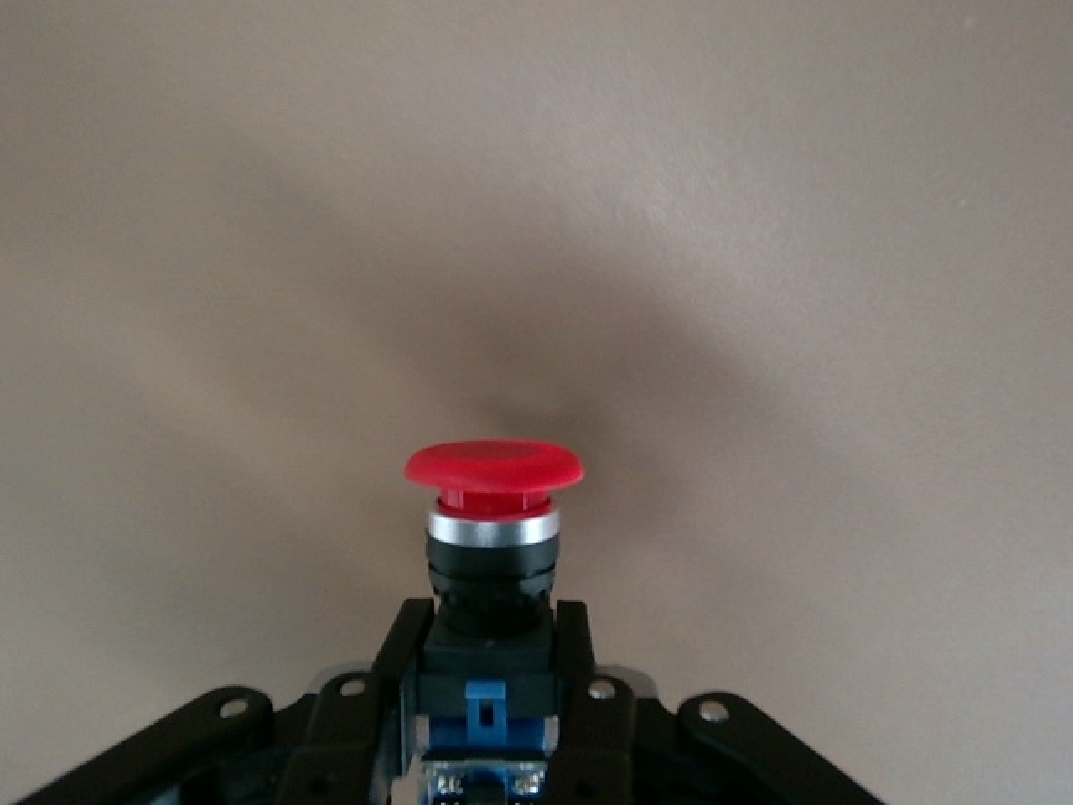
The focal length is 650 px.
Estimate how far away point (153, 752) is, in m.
0.099
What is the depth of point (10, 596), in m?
0.278
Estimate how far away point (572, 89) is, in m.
0.208
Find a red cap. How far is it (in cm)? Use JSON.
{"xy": [497, 478], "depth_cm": 13.2}
